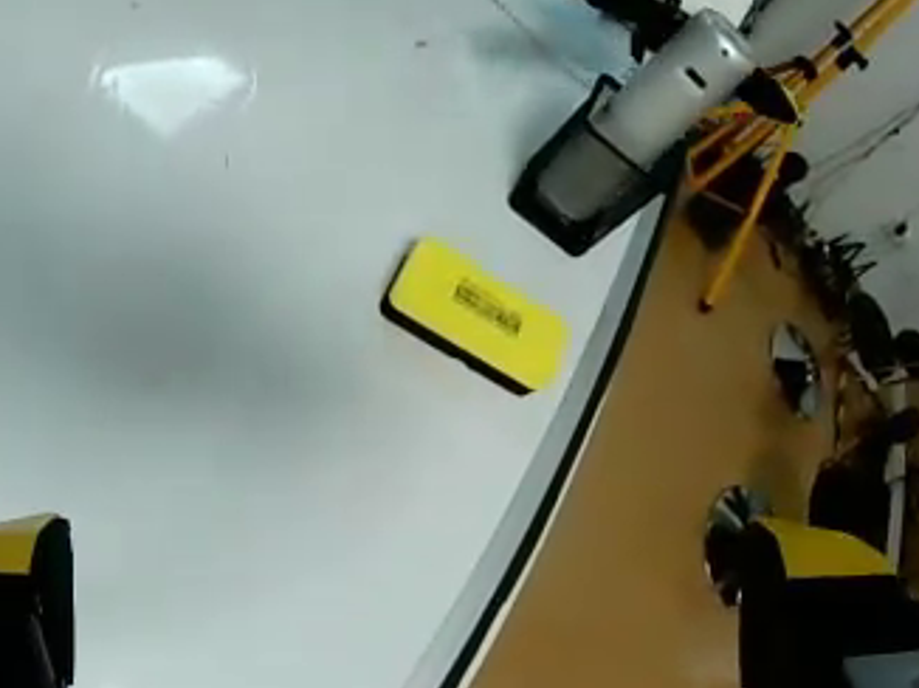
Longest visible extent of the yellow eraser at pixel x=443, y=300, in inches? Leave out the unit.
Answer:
4.3
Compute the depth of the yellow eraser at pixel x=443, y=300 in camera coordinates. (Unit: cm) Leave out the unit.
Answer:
33.4
